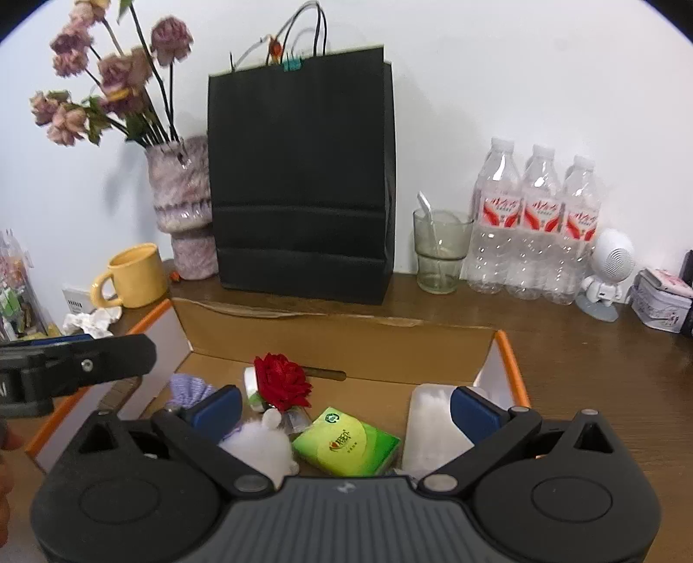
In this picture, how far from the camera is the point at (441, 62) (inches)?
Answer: 13.4 in
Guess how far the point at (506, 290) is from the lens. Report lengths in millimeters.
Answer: 456 mm
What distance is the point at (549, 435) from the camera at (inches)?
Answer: 2.9 in
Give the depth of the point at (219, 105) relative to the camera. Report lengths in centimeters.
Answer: 34.8 cm
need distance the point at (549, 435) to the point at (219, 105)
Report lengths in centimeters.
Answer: 47.8 cm
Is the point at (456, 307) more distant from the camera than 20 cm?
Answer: yep
